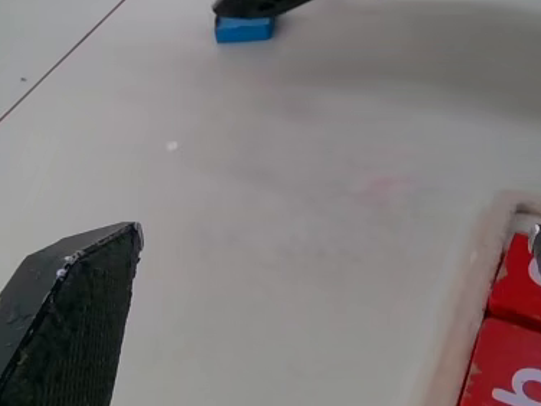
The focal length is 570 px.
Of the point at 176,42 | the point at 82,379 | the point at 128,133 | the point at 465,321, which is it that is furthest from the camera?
the point at 176,42

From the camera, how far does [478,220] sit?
0.20 m

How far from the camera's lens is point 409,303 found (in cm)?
18.9

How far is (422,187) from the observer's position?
8.59 inches

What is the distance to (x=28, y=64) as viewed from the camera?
30.8cm

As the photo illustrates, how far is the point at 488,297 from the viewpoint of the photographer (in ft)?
0.59

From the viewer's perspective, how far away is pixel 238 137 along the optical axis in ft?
0.82

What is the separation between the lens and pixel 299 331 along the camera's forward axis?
18.9cm

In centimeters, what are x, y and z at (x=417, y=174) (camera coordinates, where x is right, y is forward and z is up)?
(5.8, 22.3, 1.1)

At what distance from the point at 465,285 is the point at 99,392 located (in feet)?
0.45

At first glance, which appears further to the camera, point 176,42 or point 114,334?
point 176,42

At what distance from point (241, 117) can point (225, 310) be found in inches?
3.77

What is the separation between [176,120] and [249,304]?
0.338 feet

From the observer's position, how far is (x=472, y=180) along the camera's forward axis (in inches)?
8.55

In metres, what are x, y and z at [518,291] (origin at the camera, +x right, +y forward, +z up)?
(0.077, 0.175, -0.028)

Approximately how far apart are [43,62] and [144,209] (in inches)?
5.12

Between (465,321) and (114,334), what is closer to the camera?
(114,334)

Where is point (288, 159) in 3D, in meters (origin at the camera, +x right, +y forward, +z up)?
(0.008, 0.237, 0.018)

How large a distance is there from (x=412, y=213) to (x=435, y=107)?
59 millimetres

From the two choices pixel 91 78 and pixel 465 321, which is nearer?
pixel 465 321

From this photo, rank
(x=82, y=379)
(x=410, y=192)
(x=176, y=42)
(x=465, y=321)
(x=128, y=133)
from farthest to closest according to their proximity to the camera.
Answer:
(x=176, y=42) → (x=128, y=133) → (x=410, y=192) → (x=465, y=321) → (x=82, y=379)

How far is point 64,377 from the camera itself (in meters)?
0.07
